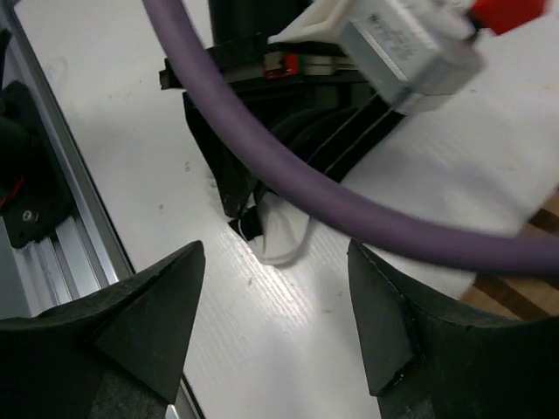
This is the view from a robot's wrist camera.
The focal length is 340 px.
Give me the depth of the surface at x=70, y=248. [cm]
That's 30.4 centimeters.
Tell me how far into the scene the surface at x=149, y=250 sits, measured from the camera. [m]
Roughly 0.279 meters.
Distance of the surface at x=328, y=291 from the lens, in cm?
Approximately 22.7 centimeters.
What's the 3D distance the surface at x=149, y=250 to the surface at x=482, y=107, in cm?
roughly 26.9 centimeters
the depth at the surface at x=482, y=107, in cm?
About 22.8 centimeters from the camera.
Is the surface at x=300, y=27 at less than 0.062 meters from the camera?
No
